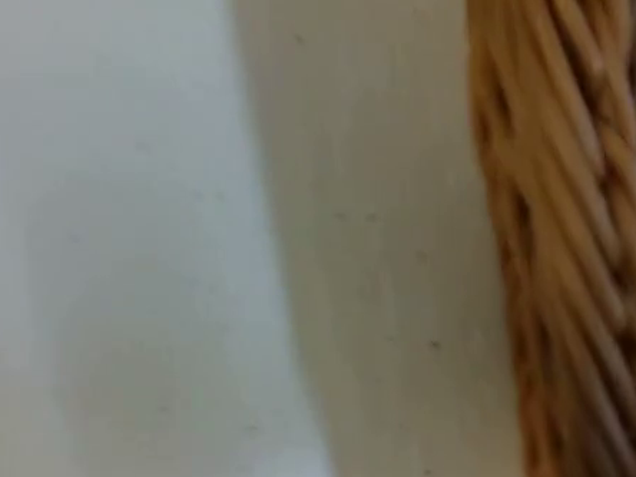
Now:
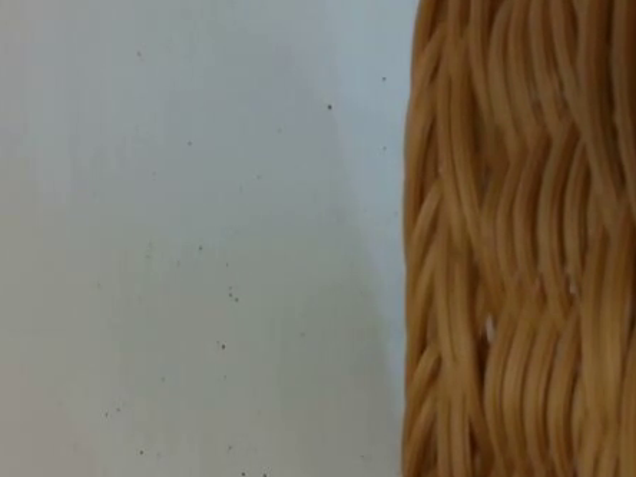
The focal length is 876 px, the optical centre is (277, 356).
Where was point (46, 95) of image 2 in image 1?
out of view
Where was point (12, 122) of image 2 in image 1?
out of view
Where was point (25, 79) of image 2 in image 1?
out of view
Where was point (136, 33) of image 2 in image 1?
out of view
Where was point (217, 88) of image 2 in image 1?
out of view
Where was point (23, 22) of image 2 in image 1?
out of view
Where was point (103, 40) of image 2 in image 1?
out of view
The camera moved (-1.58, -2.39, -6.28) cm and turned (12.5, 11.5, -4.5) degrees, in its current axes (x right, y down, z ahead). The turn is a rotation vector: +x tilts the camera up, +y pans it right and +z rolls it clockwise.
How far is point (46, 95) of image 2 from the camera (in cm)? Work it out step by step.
In image 1: out of view, so can't triangulate
Estimated depth ≈ 23.5 cm
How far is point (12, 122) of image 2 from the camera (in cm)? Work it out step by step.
In image 1: out of view, so can't triangulate
Estimated depth ≈ 23.0 cm
